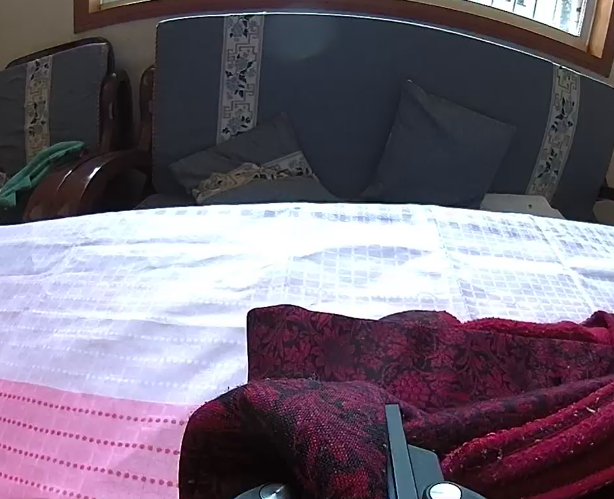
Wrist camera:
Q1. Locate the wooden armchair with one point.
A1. (50,131)

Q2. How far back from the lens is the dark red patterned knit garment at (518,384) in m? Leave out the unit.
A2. 0.20

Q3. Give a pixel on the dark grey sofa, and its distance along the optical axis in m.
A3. (355,119), 1.11 m

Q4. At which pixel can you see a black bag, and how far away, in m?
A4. Black bag not found.

